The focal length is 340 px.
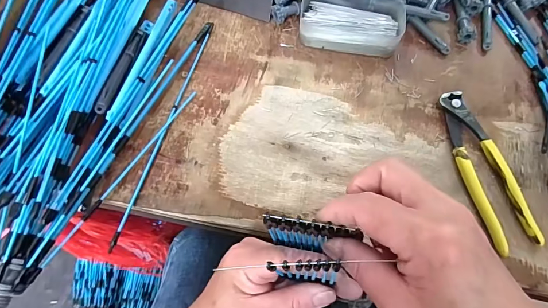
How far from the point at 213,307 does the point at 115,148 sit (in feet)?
0.592

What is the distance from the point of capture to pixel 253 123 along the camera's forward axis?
1.172 feet

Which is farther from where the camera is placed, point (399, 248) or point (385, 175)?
point (385, 175)

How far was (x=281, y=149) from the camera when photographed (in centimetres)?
34.6

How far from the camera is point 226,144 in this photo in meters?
0.347

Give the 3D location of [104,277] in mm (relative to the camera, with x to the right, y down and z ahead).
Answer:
(-452, 328, 972)

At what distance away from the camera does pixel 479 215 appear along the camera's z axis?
0.314 metres

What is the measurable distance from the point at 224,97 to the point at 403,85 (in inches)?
8.01

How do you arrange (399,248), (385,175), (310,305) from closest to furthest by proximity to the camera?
(399,248), (385,175), (310,305)

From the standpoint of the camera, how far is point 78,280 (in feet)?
3.237

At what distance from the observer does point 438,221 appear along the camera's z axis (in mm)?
154

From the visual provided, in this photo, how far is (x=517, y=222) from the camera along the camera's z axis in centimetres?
31.3

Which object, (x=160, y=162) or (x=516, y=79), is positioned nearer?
(x=160, y=162)

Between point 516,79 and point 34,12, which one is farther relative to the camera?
point 516,79

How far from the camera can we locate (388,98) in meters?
0.369

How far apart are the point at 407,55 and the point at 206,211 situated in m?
0.291

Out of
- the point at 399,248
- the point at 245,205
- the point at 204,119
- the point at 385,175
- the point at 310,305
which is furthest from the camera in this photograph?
the point at 204,119

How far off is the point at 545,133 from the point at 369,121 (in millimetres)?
194

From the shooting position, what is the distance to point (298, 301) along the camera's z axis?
0.228 meters

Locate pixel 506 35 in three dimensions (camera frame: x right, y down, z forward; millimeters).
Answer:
(299, -152, 407)

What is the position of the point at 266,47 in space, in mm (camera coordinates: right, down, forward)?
(-8, -126, 396)

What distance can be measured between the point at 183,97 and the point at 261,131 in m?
0.091
